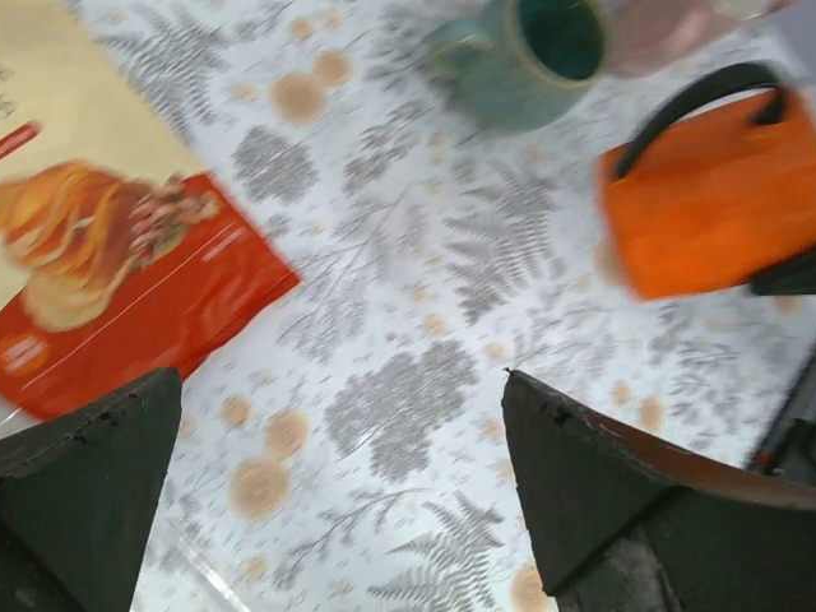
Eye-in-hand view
### How far is the bag located at column 59, row 239 displaced sideways from the gripper fingers? Give it in cm. Round it.
Left 17 cm

### Robot, how far are your fingertips from the handle located at column 742, row 77? Give it in cm. Round it.
20 cm

### How far ahead of the fingertips, along the approach axis, is the bag located at column 59, row 239? Give it in cm. Round it.
17 cm

